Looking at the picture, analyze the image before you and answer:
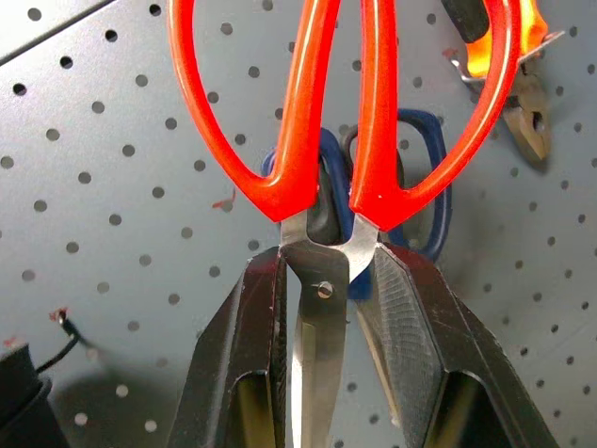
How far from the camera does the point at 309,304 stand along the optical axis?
4.17 inches

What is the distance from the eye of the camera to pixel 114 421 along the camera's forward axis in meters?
0.213

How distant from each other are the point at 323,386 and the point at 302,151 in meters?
0.071

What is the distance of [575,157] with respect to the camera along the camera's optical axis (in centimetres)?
24.1

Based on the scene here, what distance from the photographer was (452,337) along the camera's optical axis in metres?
0.067

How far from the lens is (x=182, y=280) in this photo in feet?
0.699

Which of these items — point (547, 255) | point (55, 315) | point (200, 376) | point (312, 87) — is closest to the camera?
point (200, 376)

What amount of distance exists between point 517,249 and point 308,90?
21.5 centimetres

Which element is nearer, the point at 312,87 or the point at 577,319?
the point at 312,87

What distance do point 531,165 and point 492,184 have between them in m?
0.029

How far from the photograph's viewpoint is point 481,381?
0.197 feet

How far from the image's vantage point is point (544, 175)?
24.0 cm

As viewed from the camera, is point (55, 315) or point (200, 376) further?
point (55, 315)

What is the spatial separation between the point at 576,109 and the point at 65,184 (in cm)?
31.4

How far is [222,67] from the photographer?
20.9cm

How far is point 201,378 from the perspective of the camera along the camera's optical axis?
6.3 cm

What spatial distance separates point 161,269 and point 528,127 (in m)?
0.233

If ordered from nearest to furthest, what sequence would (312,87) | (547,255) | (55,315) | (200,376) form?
(200,376) → (312,87) → (55,315) → (547,255)

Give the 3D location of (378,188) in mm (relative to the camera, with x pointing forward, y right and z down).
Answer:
(96, 20, -9)

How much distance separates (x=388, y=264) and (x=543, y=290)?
21.5cm

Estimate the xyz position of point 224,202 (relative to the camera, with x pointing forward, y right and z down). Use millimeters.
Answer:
(213, -42, -12)

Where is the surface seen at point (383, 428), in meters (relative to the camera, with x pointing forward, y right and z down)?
(0.242, 0.056, 0.135)

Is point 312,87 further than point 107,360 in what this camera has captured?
No
